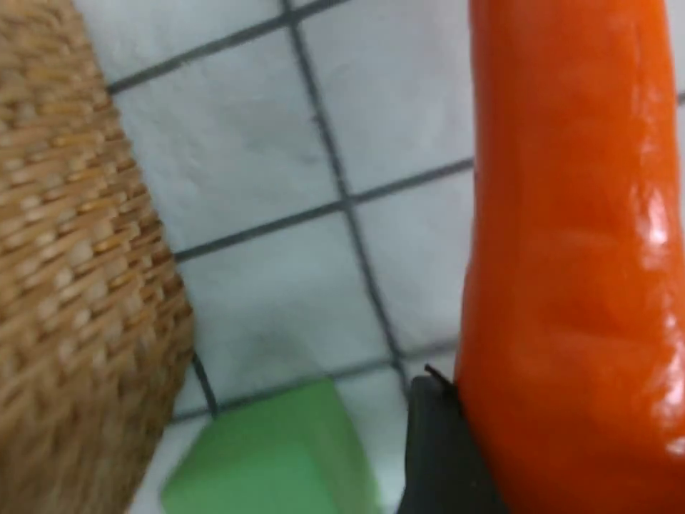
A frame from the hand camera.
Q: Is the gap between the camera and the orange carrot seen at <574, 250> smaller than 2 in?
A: No.
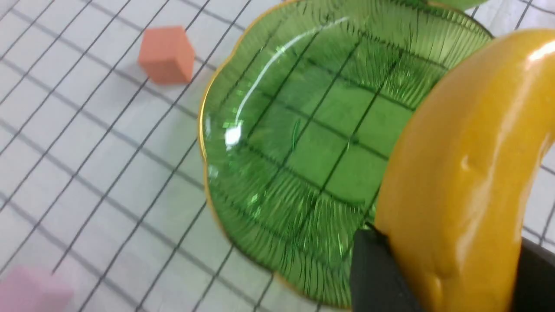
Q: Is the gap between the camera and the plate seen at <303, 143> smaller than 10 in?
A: No.
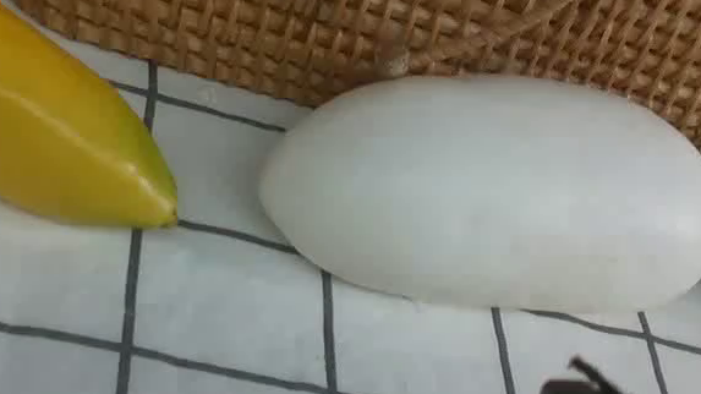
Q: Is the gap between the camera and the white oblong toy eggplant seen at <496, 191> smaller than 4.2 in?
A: No.
